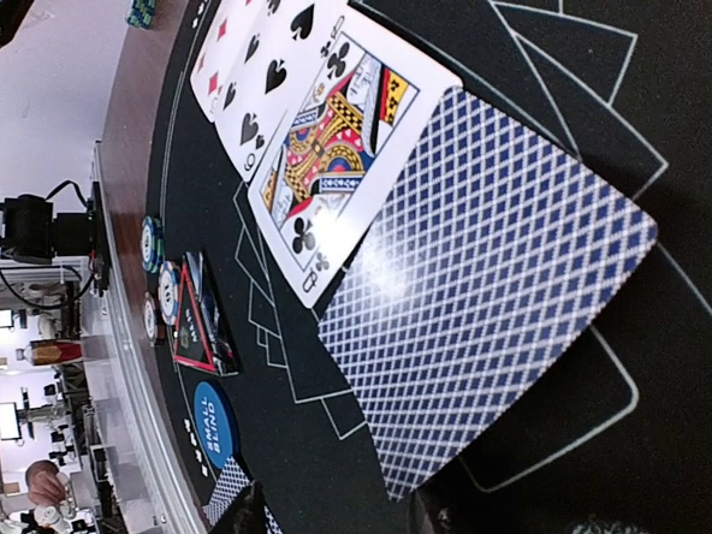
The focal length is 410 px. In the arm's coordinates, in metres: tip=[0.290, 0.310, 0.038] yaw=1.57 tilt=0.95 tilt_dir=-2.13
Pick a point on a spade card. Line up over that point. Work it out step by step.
Spade card: at (283, 53)
Where the gripper would land: (398, 478)
Gap right in the picture: about -0.043 m
Gap up in the picture: about 0.145 m
Picture right, in the arm's axes = (cos(yaw), sin(yaw)) = (cos(1.57), sin(1.57)) = (0.001, 1.000)
Picture up, in the arm's axes = (-sin(yaw), cos(yaw)) = (-1.000, 0.001)
Move = gap right * picture right + gap up * picture up = -0.043 * (0.001, 1.000) + 0.145 * (-1.000, 0.001) = (-0.145, -0.043) m
Target = tip + move = (0.290, 0.310) + (-0.145, -0.043) = (0.145, 0.267) m
Length of the move = sqrt((-0.145)^2 + (-0.043)^2) = 0.151 m
Lined up before the move (within 0.02 m)? 0.151 >= 0.02, so no
